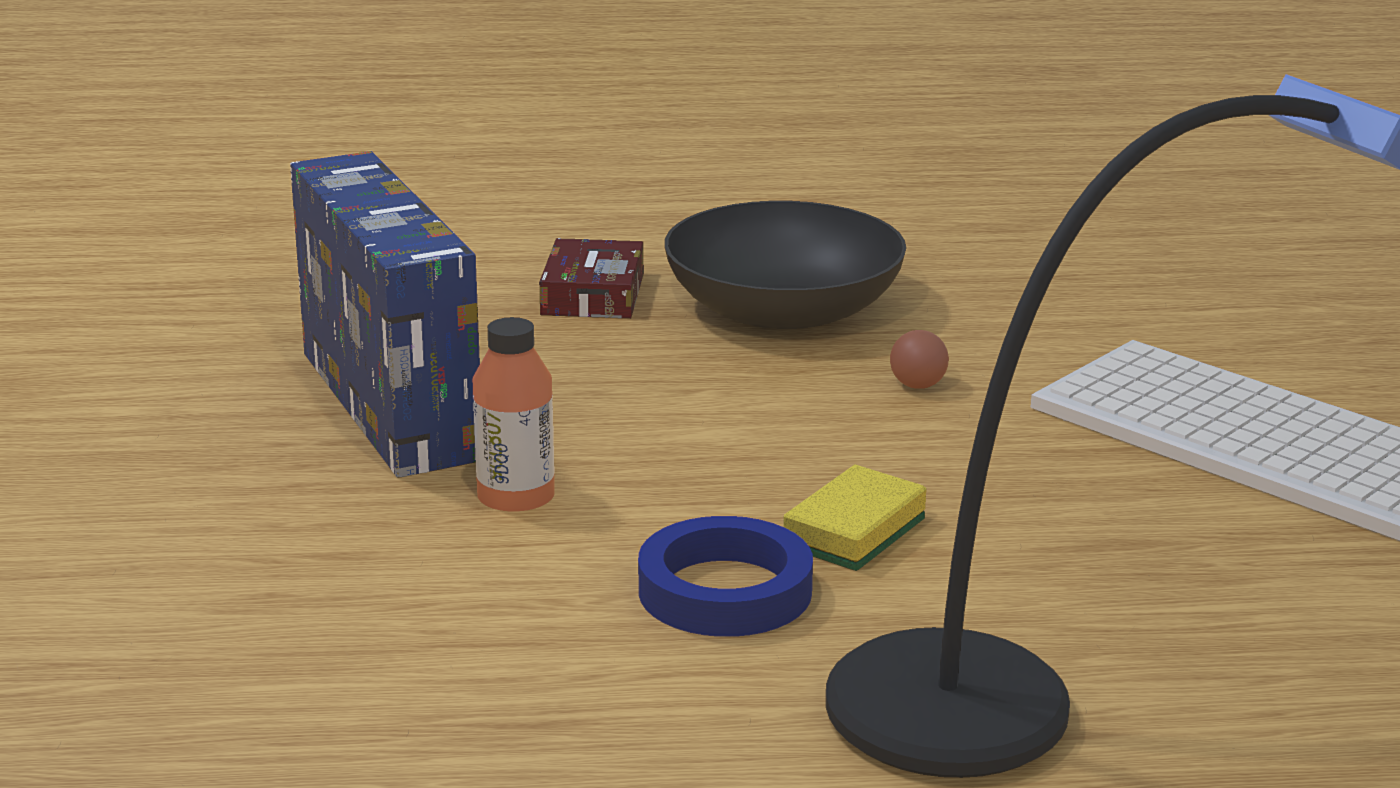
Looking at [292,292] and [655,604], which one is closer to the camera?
[655,604]

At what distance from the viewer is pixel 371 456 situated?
1593 mm

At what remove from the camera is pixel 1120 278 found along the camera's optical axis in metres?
1.888

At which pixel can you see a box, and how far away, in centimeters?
(388,310), 151.1 centimeters

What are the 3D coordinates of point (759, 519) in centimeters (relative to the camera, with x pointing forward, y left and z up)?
(146.4, -3.8, -7.9)

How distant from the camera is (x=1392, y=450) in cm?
157.5

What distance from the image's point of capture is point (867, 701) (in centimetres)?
128.7

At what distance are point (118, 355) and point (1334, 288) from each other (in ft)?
3.144

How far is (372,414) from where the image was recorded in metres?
1.593

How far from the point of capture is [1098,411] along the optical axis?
5.352 ft

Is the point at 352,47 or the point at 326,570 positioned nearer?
the point at 326,570

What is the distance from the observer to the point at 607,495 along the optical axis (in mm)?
1544

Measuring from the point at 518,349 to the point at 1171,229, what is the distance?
0.732 m

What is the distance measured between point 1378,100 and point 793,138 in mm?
599

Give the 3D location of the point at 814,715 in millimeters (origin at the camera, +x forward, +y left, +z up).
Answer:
(1306, -64, -181)

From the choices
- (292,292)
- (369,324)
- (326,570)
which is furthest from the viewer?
(292,292)

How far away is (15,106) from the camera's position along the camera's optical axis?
7.449 ft

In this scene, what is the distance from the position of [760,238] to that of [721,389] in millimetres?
234
